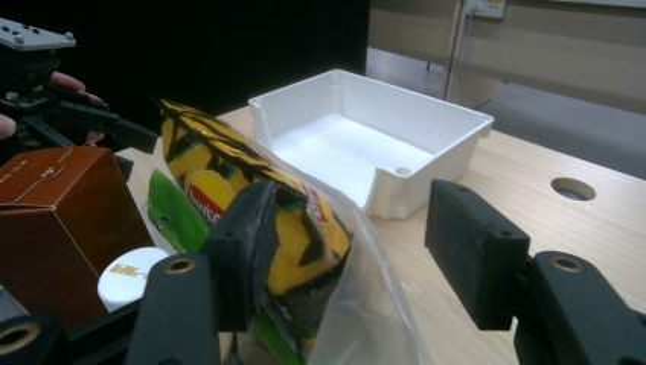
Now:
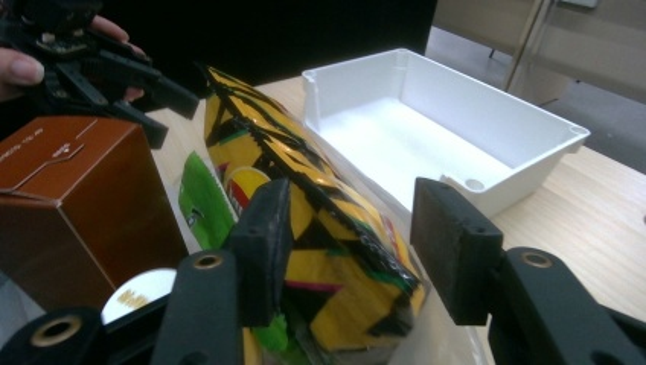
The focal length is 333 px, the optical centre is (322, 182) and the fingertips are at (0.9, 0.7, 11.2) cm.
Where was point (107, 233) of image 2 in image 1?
[92, 242]
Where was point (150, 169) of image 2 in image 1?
[122, 185]
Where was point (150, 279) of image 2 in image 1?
[137, 254]
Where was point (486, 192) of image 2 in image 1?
[413, 176]
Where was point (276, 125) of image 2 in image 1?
[221, 135]
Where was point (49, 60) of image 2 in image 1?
[15, 114]
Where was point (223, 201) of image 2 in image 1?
[186, 204]
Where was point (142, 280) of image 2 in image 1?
[129, 256]
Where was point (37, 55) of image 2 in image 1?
[4, 112]
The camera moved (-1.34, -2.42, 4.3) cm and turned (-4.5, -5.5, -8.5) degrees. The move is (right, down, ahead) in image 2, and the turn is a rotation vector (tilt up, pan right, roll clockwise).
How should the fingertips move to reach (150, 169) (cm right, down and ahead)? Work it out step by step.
In image 1: (122, 185)
Lens distortion: small
Corrected for the turn = (122, 185) rotated by (4.5, 5.5, 8.5) degrees = (166, 133)
Parallax in y = 133 − 169 = -36 px
Pixels from centre = 133 − 182 = -49 px
Depth = (focal length × move down − pixels from centre × move ahead) / parallax = (333 × (-2.42) − (-49) × 4.3) / (-36) = (-805.86 − (-210.7)) / (-36) = -595.16 / (-36) = 16.5 cm
Right of the camera = (x − centre x) × depth / focal length = (150 − 322) × 16.5 / 333 = -8.5 cm
Down from the camera = (y − centre y) × depth / focal length = (169 − 182) × 16.5 / 333 = -0.6 cm
From the fingertips = (right, down, depth) − fingertips = (-8.5, -0.6, 16.5) − (0.9, 0.7, 11.2) = (-9.4, -1.3, 5.3) cm
Is that point where the fingertips would close? no
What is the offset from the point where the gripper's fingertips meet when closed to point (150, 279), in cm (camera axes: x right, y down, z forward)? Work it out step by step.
In image 1: (137, 254)
Lens distortion: small
Corrected for the turn = (137, 254) rotated by (4.5, 5.5, 8.5) degrees = (172, 200)
Parallax in y = 200 − 279 = -79 px
Pixels from centre = 200 − 182 = 18 px
Depth = (focal length × move down − pixels from centre × move ahead) / parallax = (333 × (-2.42) − 18 × 4.3) / (-79) = (-805.86 − 77.4) / (-79) = -883.26 / (-79) = 11.2 cm
Right of the camera = (x − centre x) × depth / focal length = (150 − 322) × 11.2 / 333 = -5.8 cm
Down from the camera = (y − centre y) × depth / focal length = (279 − 182) × 11.2 / 333 = 3.3 cm
From the fingertips = (right, down, depth) − fingertips = (-5.8, 3.3, 11.2) − (0.9, 0.7, 11.2) = (-6.7, 2.6, 0.0) cm
Is that point where the fingertips would close? no
